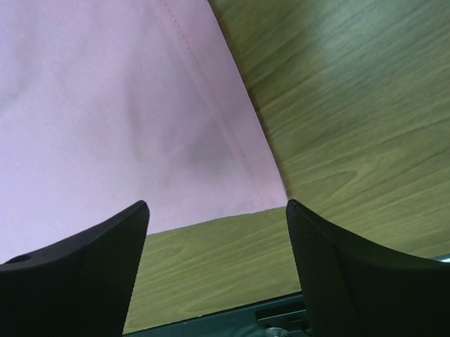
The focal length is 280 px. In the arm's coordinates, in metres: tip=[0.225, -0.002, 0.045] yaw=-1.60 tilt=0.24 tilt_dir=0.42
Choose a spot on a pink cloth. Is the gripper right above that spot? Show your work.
Pink cloth: pixel (125, 105)
Where the gripper would land: (223, 167)
Gap right in the picture ≈ -0.054 m
Gap up in the picture ≈ 0.041 m
Picture right, in the arm's axes = (cos(yaw), sin(yaw)) = (cos(-1.60), sin(-1.60)) = (-0.029, -1.000)
Picture up, in the arm's axes = (-sin(yaw), cos(yaw)) = (1.000, -0.029)
Move = gap right × picture right + gap up × picture up = -0.054 × (-0.029, -1.000) + 0.041 × (1.000, -0.029) = (0.043, 0.053) m
Target = tip + move = (0.225, -0.002) + (0.043, 0.053) = (0.268, 0.051) m
Length of the move = √(0.043² + 0.053²) = 0.068 m
Lined up (within 0.02 m)? 0.068 ≥ 0.02, so no
